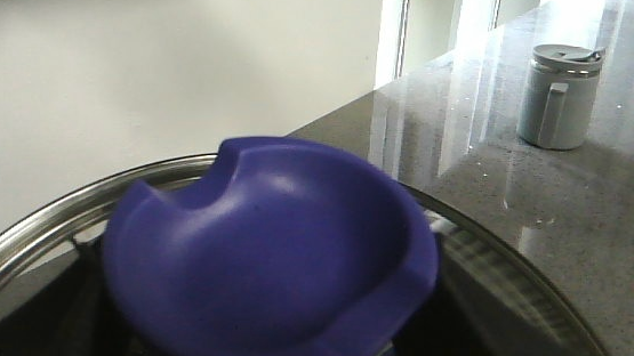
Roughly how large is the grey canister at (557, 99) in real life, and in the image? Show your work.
Physical size ~ 14.0 cm
Endpoints: (548, 147), (569, 46)
Apparent size = sqrt((569 - 548)**2 + (147 - 46)**2) = 103 px
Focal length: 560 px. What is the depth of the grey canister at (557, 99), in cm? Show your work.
Depth = focal length * physical size / apparent size = 560 * 14.0 / 103 = 76.1 cm
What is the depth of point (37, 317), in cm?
7.2
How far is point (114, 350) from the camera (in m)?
0.088
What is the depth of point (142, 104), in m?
0.568
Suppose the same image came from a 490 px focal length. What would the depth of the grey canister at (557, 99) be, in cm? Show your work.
Depth = focal length * physical size / apparent size = 490 * 14.0 / 103 = 66.6 cm
